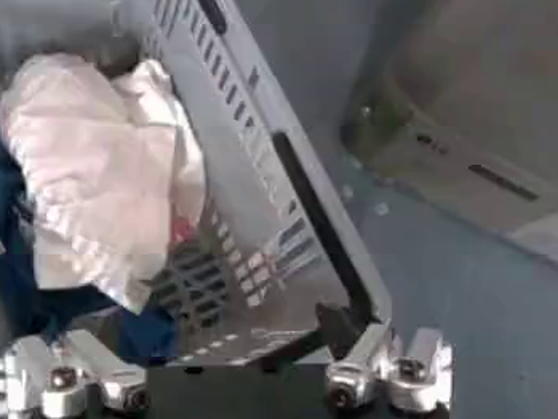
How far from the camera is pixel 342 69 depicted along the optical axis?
538 mm

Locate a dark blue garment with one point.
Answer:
(2, 218)

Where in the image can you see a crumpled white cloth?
(96, 168)

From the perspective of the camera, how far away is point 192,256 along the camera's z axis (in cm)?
44.8

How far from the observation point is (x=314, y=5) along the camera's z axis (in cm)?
55.5

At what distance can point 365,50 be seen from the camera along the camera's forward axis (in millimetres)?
551
